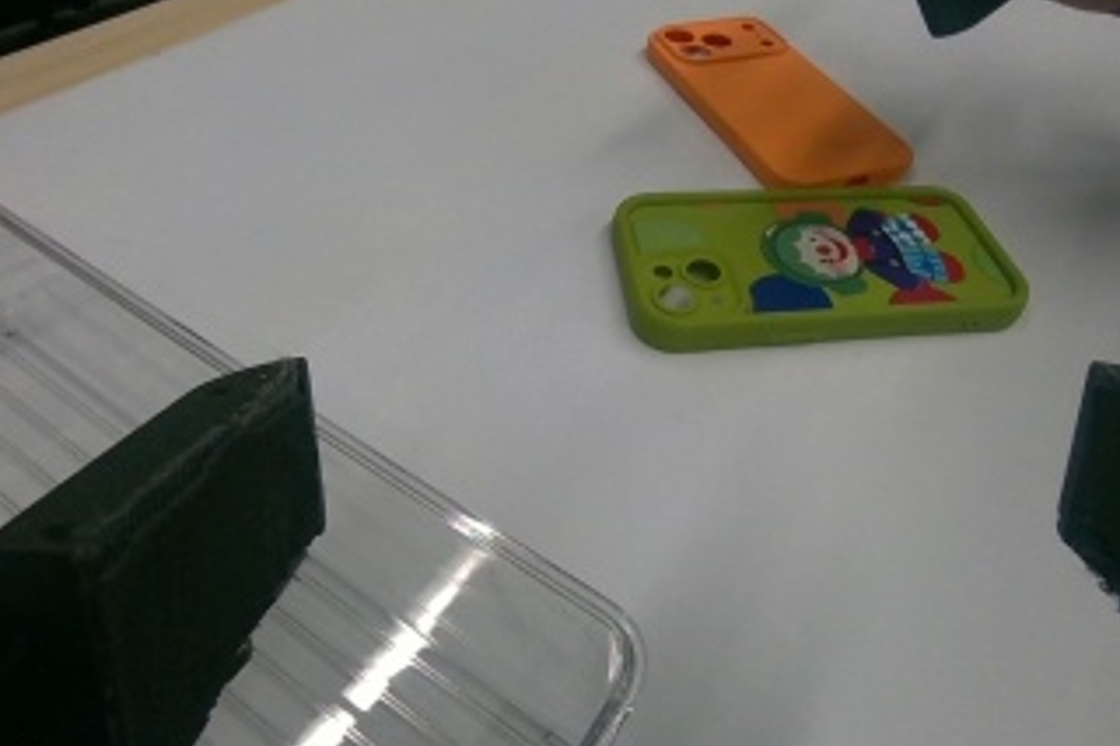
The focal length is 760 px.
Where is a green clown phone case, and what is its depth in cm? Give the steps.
Location: (754, 267)
Edge pixels: (622, 273), (1010, 261)
Span in the image = sqrt((1010 - 622)^2 + (273 - 261)^2) = 388 px
Real span: about 15.3 cm
Depth = focal length * real span / span in the image = 760 * 15.3 / 388 = 30.0 cm
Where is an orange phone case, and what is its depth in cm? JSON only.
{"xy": [810, 141], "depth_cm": 34.8}
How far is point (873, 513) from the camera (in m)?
0.23
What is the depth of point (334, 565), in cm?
20.2
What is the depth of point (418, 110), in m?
0.36
